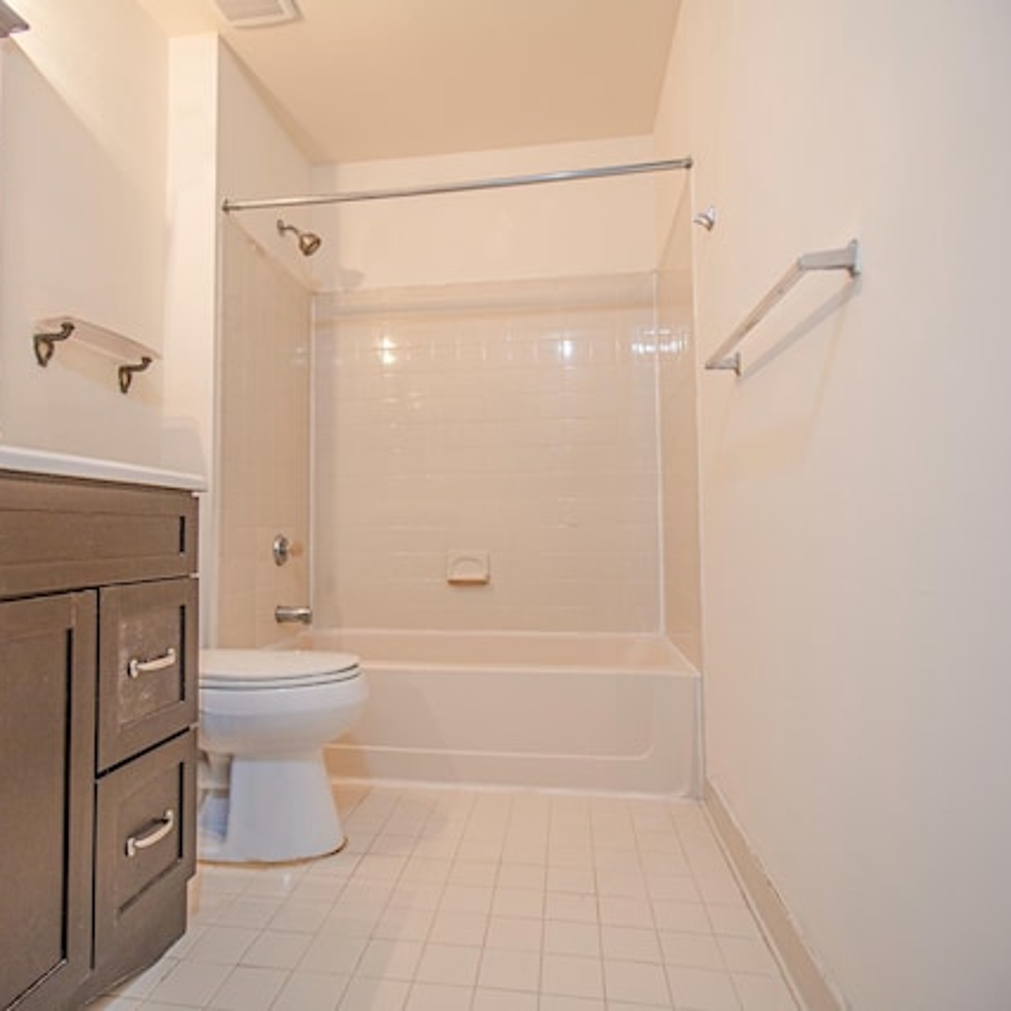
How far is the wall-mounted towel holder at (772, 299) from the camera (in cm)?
91.4
